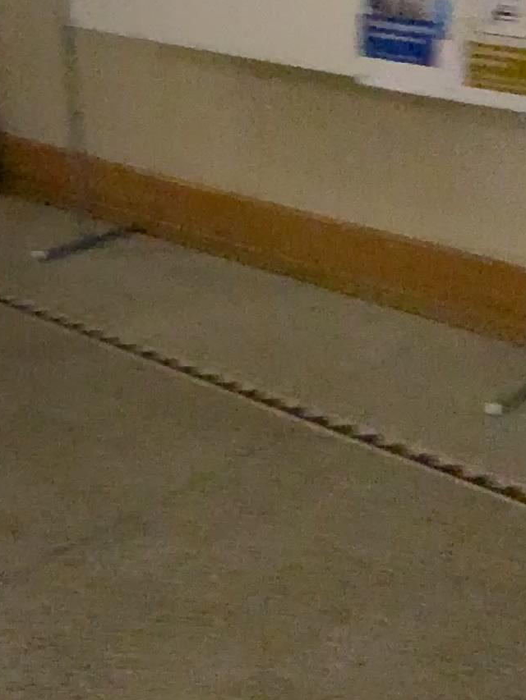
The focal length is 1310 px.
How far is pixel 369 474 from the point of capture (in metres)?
3.03

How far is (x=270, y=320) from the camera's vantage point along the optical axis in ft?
12.9

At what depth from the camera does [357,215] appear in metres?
4.09

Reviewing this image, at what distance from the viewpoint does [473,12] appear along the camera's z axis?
327 centimetres

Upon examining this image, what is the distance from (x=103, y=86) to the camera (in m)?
4.75

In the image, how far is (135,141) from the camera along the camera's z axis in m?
4.71

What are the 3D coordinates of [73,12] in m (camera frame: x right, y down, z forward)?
(-0.62, -1.10, 4.32)

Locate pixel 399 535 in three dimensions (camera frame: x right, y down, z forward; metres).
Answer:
(0.29, 0.40, 2.78)

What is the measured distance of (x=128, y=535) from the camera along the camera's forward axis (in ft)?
9.16

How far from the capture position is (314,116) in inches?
162

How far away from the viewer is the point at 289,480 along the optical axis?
3.01m
